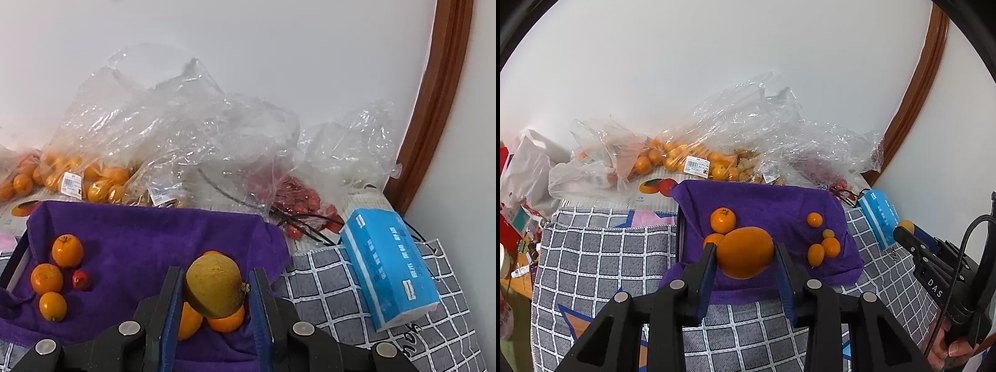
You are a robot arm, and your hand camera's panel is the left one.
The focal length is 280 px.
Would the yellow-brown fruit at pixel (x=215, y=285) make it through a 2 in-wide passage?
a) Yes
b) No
a)
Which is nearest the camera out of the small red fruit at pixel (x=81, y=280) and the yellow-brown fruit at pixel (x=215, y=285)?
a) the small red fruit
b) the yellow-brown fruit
b)
